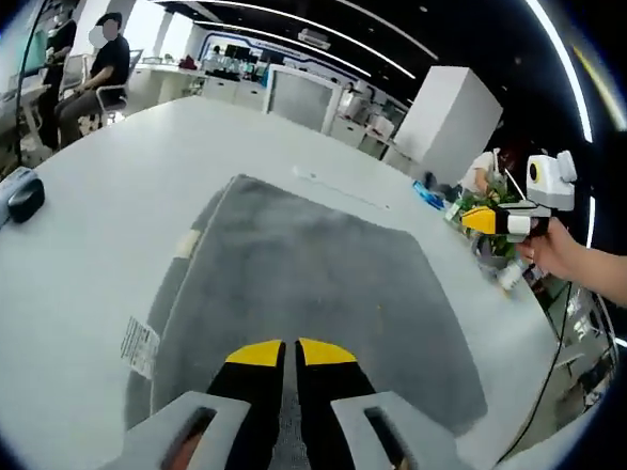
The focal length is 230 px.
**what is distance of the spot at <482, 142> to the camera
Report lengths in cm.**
279.9

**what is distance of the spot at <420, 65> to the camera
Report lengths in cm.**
351.4

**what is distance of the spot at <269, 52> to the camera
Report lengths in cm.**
456.6

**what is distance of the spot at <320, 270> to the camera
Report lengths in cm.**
24.7

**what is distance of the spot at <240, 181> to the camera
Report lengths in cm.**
31.8

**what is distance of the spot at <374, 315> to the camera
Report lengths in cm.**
22.8

